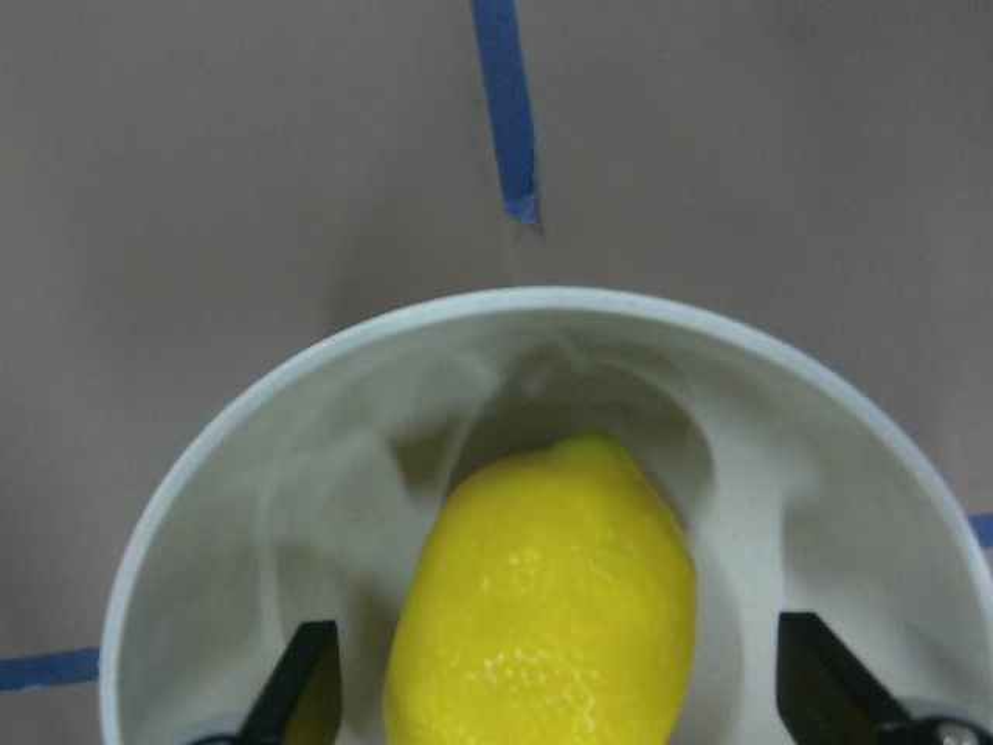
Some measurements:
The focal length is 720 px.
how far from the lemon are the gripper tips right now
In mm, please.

37 millimetres.

